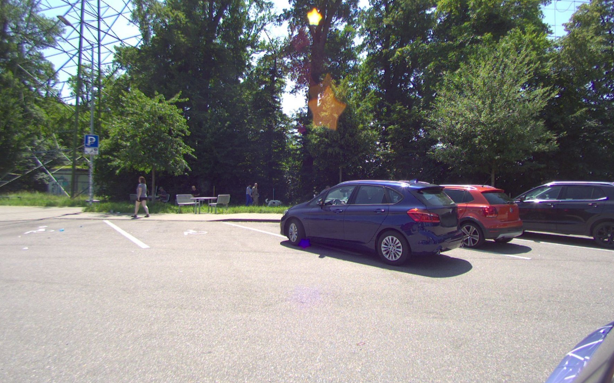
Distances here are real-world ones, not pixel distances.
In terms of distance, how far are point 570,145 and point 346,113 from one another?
525 inches

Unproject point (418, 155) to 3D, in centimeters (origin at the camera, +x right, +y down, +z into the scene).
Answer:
(776, -238, 2421)

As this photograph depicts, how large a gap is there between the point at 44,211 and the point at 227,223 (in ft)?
33.8

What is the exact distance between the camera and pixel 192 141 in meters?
25.9

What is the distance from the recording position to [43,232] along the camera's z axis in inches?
394

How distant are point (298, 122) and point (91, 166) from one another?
1846 centimetres

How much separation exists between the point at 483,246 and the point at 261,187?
22567mm

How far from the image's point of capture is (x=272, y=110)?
27.1 m

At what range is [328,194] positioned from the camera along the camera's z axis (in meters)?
7.83

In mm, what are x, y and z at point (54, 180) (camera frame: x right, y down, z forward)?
(-27738, -1166, 37559)

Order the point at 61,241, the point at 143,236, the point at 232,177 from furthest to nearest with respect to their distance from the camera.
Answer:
the point at 232,177, the point at 143,236, the point at 61,241

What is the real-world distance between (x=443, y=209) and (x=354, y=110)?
42.0 feet

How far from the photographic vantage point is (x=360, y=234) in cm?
699

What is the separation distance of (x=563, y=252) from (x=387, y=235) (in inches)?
168

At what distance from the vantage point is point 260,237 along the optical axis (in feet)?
30.9

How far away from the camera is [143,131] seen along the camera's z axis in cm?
1746

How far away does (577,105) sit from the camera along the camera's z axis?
2098 centimetres

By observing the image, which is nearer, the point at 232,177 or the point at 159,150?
the point at 159,150

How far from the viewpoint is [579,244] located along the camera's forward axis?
28.9 ft

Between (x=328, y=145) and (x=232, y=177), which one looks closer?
(x=328, y=145)

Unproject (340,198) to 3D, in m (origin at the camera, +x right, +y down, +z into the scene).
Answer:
(0.77, 0.16, 8.08)

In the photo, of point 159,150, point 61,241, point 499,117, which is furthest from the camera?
point 159,150

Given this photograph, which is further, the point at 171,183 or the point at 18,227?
the point at 171,183
